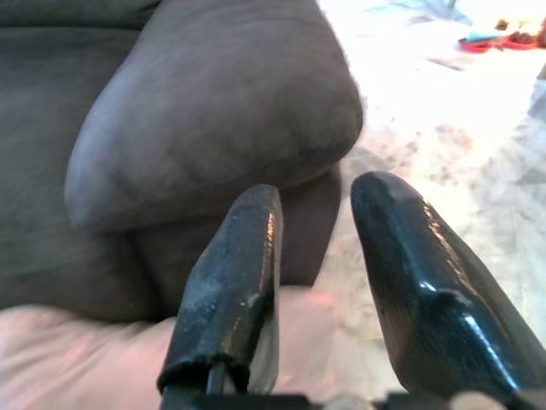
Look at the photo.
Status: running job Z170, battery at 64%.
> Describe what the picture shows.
Two shiny black gripper fingers point towards a dark grey sofa on a pale mottled floor, with something soft and pink at the lower left.
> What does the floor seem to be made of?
Marble or stone
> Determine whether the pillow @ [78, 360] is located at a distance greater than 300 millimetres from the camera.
Yes.
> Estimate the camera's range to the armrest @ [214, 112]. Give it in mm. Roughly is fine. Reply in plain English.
From the lens, the armrest @ [214, 112] is about 244 millimetres away.
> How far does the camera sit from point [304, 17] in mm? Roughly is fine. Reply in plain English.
Relative to the camera, point [304, 17] sits at a depth of 349 millimetres.
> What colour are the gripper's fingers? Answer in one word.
Black
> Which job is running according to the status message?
Job Z170
